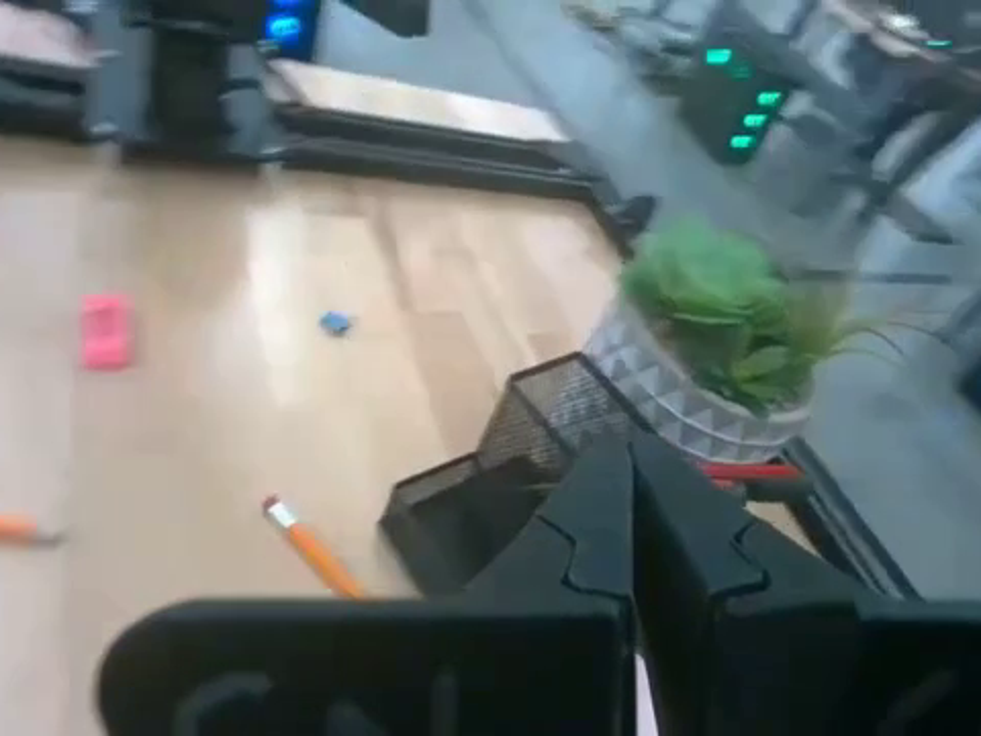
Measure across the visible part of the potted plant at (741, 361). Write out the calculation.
Physical size: about 12.4 cm
Endpoints: (619, 282), (808, 405)
Size in pixels = sqrt((808 - 619)^2 + (405 - 282)^2) = 225 px
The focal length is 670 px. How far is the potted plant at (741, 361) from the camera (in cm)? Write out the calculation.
Depth = focal length * physical size / size in pixels = 670 * 12.4 / 225 = 36.9 cm
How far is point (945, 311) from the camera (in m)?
3.256
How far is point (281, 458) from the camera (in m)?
0.357
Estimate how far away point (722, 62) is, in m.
3.468
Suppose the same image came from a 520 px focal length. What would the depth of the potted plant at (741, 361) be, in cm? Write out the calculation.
Depth = focal length * physical size / size in pixels = 520 * 12.4 / 225 = 28.7 cm
